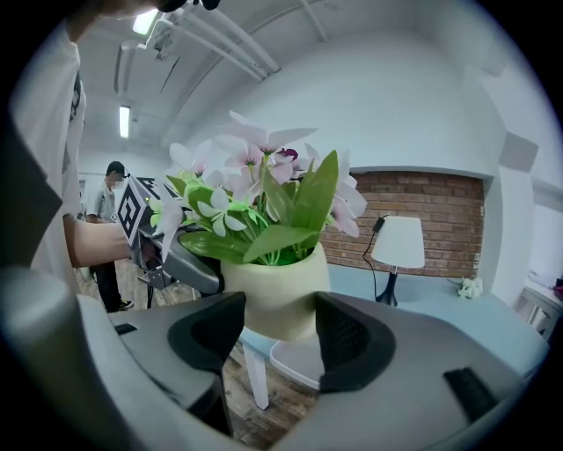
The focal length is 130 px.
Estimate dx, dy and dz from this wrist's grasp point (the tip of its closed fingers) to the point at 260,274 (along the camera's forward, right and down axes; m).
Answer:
(-0.026, -0.005, -0.022)

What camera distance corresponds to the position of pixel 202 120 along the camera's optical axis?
6.000 ft

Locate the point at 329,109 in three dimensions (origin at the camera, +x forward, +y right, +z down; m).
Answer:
(0.725, 0.343, -0.805)

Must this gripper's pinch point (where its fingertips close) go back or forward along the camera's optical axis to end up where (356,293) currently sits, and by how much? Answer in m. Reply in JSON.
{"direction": "forward", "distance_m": 0.417}

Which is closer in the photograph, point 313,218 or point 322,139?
point 313,218

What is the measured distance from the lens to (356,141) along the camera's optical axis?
0.661 m

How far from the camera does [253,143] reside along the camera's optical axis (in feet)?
0.281

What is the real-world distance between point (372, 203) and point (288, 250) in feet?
2.937

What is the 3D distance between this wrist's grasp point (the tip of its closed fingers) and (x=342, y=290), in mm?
614

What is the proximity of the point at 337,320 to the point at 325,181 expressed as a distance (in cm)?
8.2

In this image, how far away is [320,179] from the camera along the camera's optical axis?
78 millimetres

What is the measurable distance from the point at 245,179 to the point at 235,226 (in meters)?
0.035

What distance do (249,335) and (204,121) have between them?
9.364 ft

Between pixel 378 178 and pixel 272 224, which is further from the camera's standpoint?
pixel 378 178

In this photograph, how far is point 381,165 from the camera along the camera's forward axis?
0.601 m

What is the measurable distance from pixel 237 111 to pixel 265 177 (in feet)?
6.151

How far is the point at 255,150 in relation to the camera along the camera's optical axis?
0.089 metres

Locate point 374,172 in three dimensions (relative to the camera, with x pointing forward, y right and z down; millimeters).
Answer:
(724, 611, -340)

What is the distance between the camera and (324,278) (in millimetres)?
94

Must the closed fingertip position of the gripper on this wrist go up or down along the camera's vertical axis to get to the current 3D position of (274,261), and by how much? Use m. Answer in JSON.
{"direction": "up", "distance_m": 0.028}

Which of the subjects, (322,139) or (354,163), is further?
(322,139)

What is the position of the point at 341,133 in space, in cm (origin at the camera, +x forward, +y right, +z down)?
(70.6, 39.2, -58.3)

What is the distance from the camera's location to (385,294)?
16.40 inches

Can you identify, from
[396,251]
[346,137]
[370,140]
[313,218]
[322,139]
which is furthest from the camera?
[322,139]

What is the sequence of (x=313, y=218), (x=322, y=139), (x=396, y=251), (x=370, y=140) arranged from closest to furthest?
(x=313, y=218), (x=396, y=251), (x=370, y=140), (x=322, y=139)

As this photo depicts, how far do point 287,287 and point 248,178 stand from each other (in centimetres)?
8.0

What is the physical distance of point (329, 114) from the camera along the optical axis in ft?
2.401
